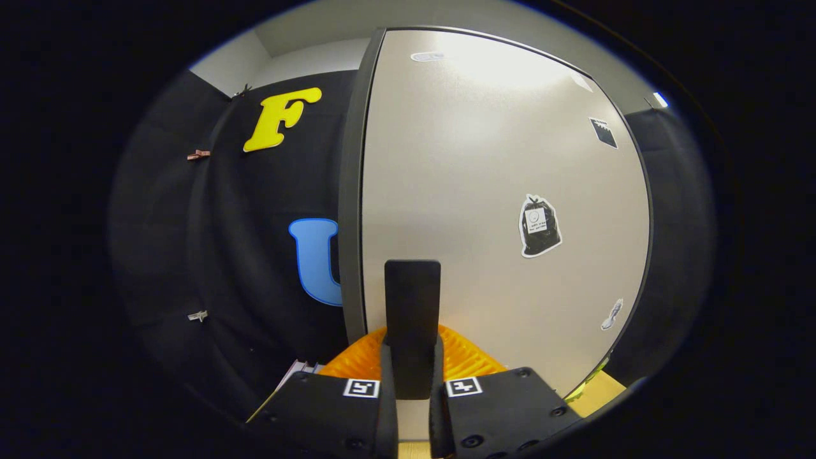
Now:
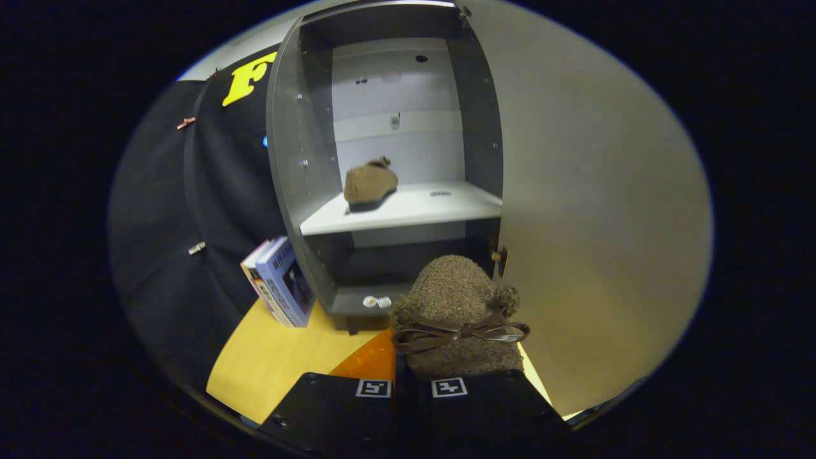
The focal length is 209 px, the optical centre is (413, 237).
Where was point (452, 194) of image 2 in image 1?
hidden
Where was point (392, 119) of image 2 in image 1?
hidden
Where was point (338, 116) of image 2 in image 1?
hidden
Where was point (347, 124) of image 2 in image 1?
hidden
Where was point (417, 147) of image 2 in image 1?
hidden
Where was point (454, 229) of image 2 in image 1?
hidden
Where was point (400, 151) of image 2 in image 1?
hidden
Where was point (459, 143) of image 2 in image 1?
hidden
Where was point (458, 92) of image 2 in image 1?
hidden
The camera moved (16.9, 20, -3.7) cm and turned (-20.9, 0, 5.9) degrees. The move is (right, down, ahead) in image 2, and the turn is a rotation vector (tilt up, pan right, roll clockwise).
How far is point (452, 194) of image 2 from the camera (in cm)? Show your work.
In image 1: hidden, so can't triangulate
Depth ~ 40.7 cm
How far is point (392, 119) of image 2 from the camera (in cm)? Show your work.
In image 1: hidden, so can't triangulate
Depth ~ 45.0 cm
